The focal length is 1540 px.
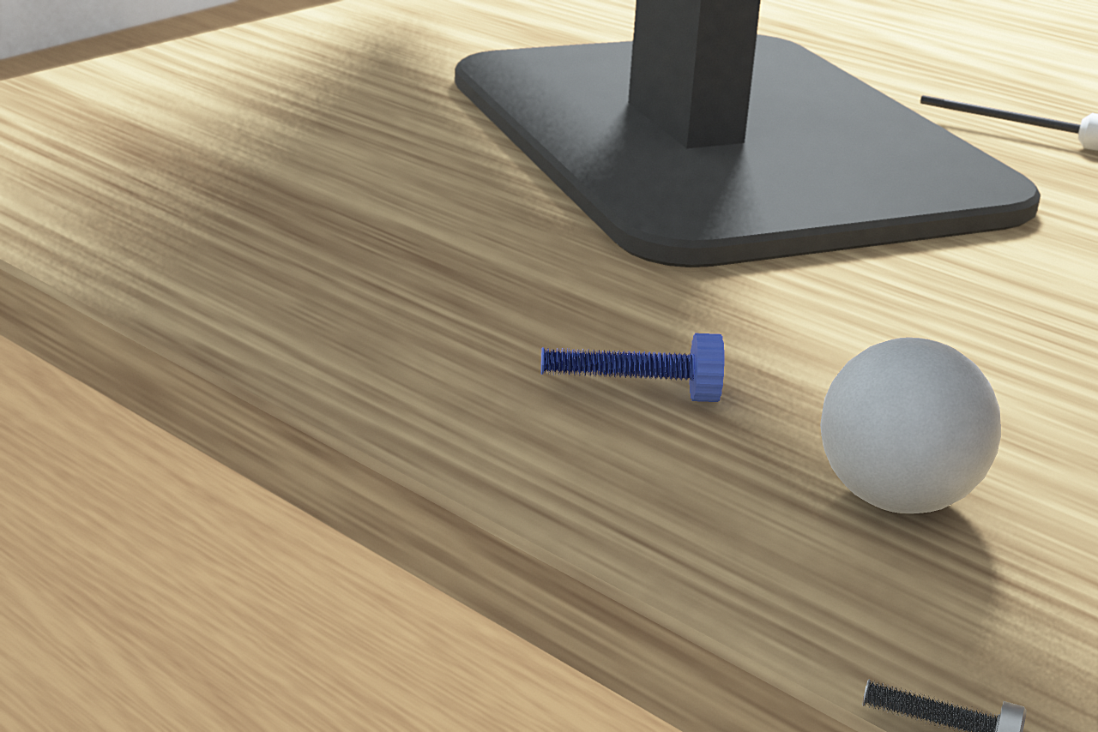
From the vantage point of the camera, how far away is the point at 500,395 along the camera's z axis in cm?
43.5

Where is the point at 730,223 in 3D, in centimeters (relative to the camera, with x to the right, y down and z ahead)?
(6.2, -4.9, 52.7)

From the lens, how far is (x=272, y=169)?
1.893ft

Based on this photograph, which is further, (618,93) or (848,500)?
(618,93)

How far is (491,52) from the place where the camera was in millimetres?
685

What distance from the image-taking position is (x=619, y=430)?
0.421 metres

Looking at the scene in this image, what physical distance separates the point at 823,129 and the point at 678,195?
0.329 ft

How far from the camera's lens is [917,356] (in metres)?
0.373

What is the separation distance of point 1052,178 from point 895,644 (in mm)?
320

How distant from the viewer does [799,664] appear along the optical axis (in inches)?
13.25

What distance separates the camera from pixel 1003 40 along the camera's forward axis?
0.778 metres

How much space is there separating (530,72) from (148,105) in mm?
160

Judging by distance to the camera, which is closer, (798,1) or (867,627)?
(867,627)

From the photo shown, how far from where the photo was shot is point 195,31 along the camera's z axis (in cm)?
319.8

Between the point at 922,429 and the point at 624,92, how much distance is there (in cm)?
31.4

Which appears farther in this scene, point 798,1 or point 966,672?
point 798,1

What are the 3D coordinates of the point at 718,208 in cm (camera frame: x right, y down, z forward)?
(5.9, -5.5, 53.8)

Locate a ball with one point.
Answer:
[911, 425]
